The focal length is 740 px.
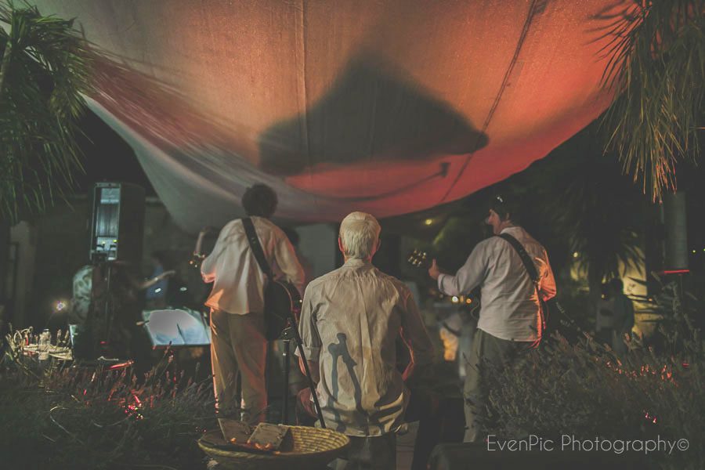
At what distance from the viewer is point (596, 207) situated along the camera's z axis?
7.69 m

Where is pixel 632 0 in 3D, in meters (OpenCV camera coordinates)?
(1.11, -0.93, 2.92)

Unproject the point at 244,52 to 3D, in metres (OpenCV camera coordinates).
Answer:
(-0.44, -0.74, 2.98)

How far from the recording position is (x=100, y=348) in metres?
5.53

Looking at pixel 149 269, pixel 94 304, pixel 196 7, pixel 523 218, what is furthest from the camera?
pixel 149 269

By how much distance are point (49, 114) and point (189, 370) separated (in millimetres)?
3580

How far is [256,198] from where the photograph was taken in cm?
397

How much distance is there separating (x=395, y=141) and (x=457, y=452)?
1.89 m

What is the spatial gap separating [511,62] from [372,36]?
0.65 m

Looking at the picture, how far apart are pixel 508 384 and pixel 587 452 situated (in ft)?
3.37

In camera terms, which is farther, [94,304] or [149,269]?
[149,269]

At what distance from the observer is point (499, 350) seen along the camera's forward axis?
394 cm

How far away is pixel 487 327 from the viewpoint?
157 inches

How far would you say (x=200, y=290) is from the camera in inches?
424

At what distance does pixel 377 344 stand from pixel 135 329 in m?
6.05

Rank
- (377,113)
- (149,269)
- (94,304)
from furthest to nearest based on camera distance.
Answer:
(149,269) → (94,304) → (377,113)

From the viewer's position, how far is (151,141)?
12.5 feet

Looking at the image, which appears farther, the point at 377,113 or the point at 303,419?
the point at 377,113

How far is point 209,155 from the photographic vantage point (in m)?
3.82

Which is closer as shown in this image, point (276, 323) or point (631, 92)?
point (631, 92)

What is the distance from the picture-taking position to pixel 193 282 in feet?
35.6

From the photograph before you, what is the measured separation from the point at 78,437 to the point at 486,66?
2127mm

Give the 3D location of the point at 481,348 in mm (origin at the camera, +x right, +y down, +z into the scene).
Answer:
(702, 621, 4016)
